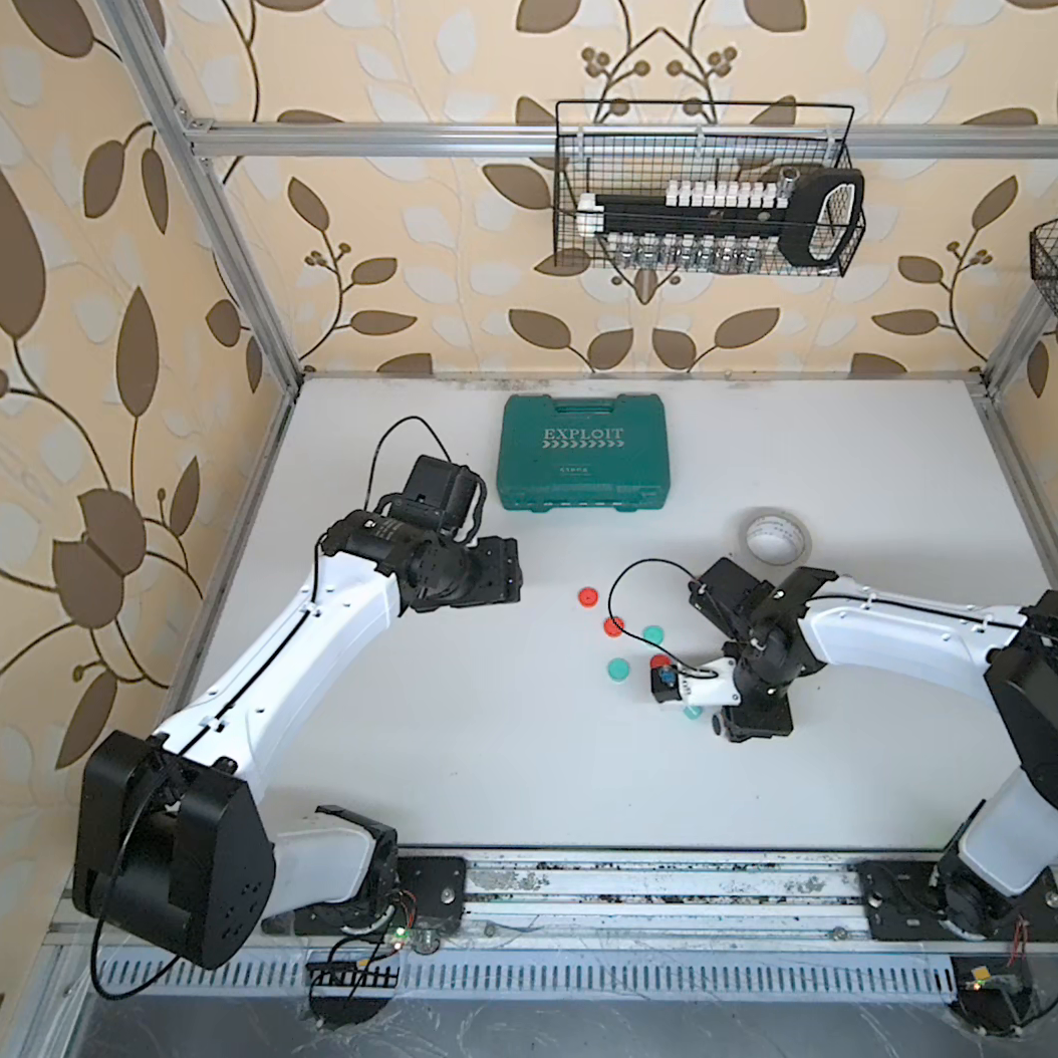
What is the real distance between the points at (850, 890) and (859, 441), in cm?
63.7
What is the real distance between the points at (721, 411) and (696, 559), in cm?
45.7
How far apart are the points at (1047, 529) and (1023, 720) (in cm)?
73.6
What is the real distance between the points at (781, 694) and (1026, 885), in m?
0.249
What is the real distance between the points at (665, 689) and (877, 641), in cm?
27.4
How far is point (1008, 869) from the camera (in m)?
0.612
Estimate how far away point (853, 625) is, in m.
0.593
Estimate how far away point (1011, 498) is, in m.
1.076
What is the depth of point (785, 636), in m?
0.654
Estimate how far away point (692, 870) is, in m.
0.782
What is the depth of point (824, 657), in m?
0.634
